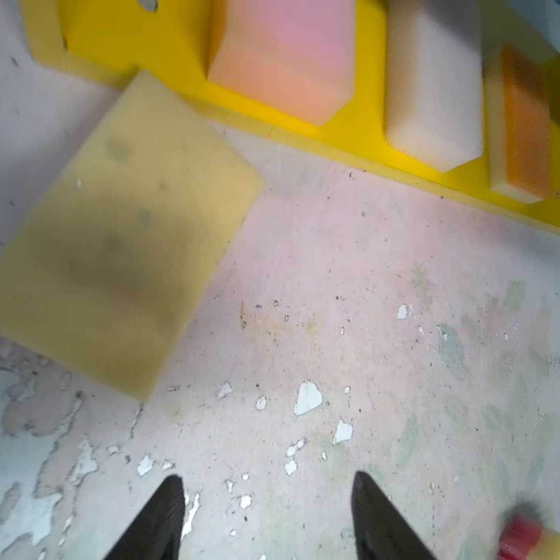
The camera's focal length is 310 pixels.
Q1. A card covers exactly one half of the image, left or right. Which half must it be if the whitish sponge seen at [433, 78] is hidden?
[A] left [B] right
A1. B

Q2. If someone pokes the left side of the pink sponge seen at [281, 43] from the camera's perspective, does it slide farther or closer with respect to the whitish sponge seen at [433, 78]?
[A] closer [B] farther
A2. A

